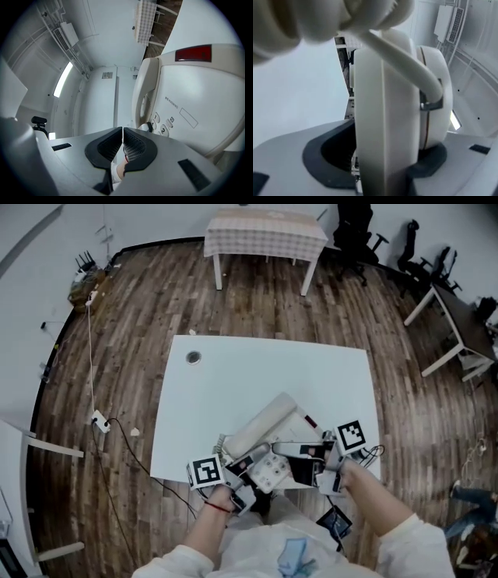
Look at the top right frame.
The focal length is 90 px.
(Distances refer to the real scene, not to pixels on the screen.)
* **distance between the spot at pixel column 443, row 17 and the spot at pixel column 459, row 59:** 1.23 metres
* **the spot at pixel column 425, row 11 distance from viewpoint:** 1.68 metres
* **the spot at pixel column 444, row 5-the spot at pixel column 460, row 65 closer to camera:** The spot at pixel column 444, row 5
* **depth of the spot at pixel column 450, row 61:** 1.89 metres
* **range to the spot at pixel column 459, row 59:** 1.91 metres
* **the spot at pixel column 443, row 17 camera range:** 1.45 metres
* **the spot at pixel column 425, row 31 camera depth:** 2.15 metres
